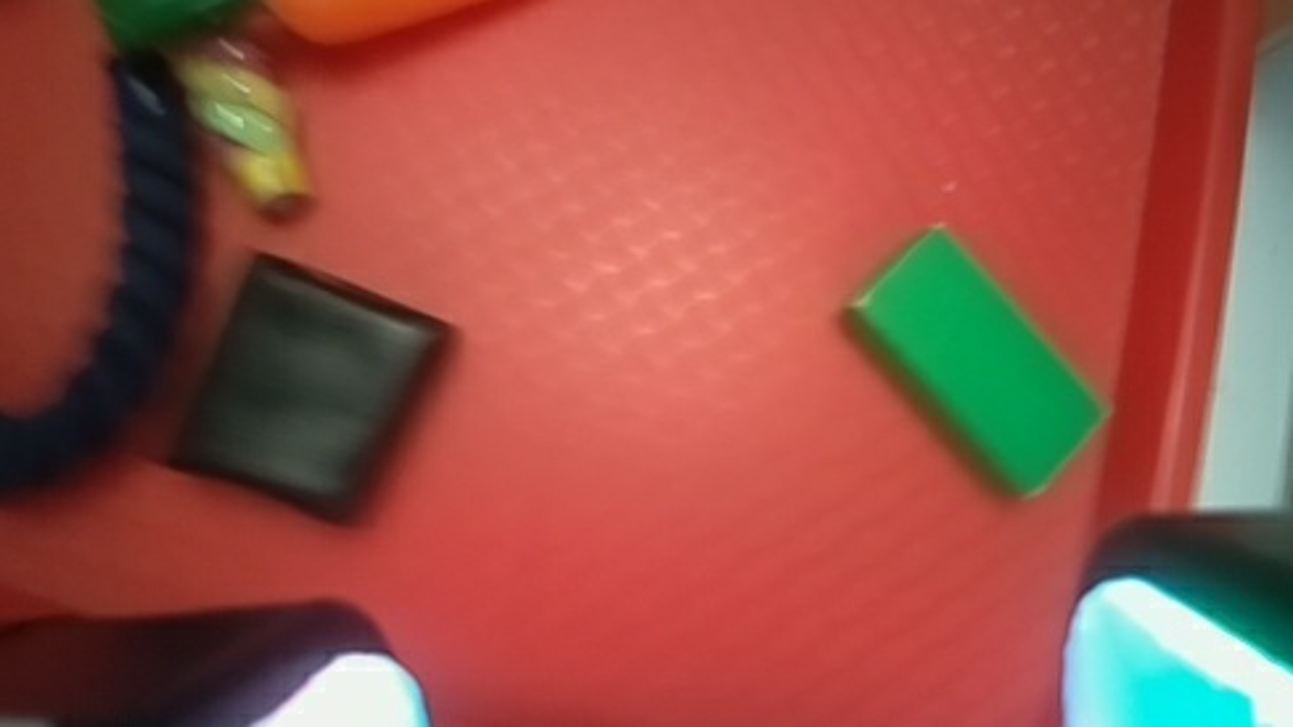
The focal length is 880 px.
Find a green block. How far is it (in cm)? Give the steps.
Position in the image: (940, 321)
Edges: (891, 268), (1070, 459)
Size in the image = √((1070 − 891)² + (459 − 268)²) = 262 px
Actual size ≈ 6.6 cm
Depth = focal length × actual size ÷ size in the image = 880 × 6.6 ÷ 262 = 22.2 cm
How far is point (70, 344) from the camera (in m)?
0.197
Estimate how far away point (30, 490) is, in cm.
18.8
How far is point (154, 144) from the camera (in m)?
0.196
